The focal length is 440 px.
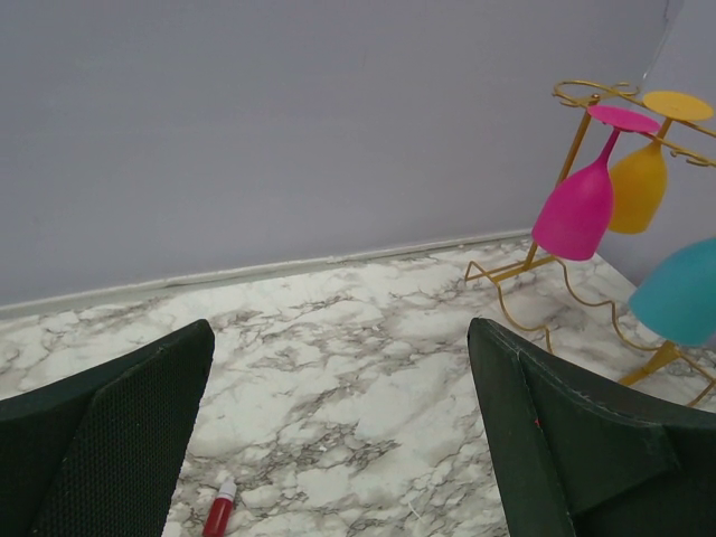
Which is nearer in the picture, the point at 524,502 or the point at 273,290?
the point at 524,502

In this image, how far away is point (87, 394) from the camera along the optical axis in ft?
0.272

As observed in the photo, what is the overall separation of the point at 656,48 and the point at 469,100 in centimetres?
36.1

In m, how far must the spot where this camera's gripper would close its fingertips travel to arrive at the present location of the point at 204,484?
0.403

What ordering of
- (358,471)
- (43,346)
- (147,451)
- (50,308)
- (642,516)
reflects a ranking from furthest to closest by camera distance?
(50,308)
(43,346)
(358,471)
(147,451)
(642,516)

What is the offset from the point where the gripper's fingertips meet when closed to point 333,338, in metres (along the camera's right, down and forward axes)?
(-0.033, 0.074, 0.484)

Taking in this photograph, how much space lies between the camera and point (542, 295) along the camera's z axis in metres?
0.755

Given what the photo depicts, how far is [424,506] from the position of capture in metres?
0.467

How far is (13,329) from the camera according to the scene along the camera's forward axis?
1.911 feet

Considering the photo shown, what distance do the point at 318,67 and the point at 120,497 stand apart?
0.575 meters

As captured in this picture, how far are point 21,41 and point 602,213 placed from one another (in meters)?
0.658

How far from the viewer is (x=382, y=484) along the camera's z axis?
480 millimetres

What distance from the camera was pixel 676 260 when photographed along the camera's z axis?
0.440m

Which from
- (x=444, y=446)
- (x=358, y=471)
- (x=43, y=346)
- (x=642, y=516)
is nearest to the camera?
(x=642, y=516)

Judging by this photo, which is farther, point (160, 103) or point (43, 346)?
point (43, 346)

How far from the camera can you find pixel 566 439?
81mm

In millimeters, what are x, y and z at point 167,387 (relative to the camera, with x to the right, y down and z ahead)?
(-50, 29, 112)

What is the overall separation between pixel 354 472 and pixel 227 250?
395mm

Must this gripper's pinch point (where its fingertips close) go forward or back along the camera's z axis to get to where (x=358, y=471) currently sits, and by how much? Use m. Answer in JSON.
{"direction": "forward", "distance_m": 0.339}

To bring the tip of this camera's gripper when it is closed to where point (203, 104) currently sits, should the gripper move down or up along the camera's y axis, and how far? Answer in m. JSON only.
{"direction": "up", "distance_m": 0.232}

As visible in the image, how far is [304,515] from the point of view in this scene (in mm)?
447

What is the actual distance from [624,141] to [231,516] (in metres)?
0.901

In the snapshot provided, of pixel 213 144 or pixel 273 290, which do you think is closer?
pixel 213 144

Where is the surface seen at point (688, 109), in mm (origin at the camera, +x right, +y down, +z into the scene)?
(380, -192, 505)

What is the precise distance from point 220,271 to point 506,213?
1.827ft

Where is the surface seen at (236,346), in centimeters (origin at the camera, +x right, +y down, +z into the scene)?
(-17.3, 9.9, 60.3)

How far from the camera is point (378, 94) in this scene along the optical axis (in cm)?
62.2
